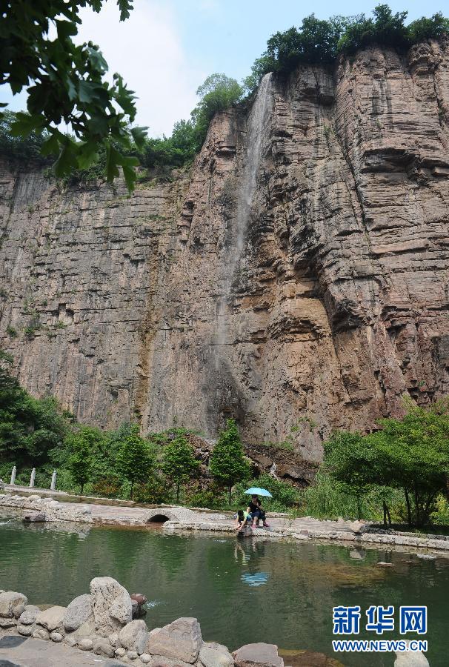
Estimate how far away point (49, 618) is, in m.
5.535
